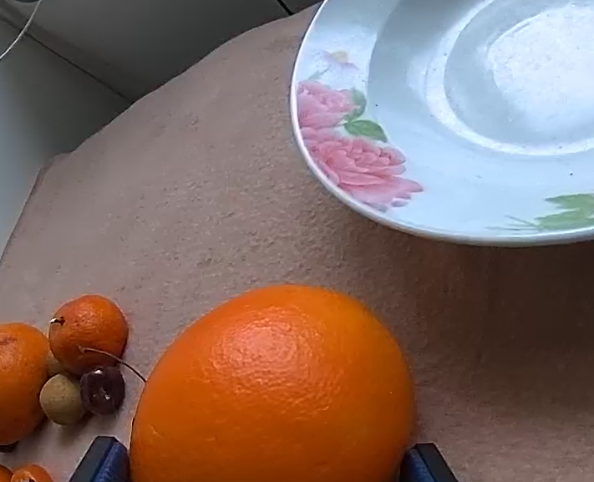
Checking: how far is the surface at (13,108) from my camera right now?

48.2 centimeters

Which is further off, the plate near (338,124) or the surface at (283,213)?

The surface at (283,213)

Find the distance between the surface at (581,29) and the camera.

14.6 centimeters

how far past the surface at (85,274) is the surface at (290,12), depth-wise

13.1 centimeters

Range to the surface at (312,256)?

18.3 centimeters

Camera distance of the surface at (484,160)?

14.3 centimeters

